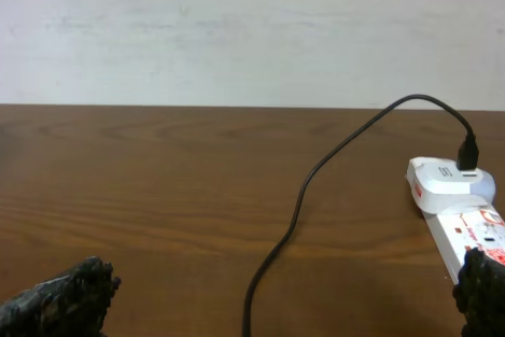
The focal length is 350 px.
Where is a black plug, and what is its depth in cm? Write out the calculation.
Pixel: (467, 156)
Endpoints: (466, 170), (470, 133)
Apparent span = √((470 - 466)² + (170 - 133)²) = 37 px
True span ≈ 3.5 cm
Distance = focal length × true span / apparent span = 350 × 3.5 / 37 = 33.1 cm
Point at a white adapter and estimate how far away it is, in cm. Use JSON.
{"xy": [453, 194], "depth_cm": 31.9}
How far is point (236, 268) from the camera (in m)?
0.310
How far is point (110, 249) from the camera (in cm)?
33.5
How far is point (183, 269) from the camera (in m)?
0.311
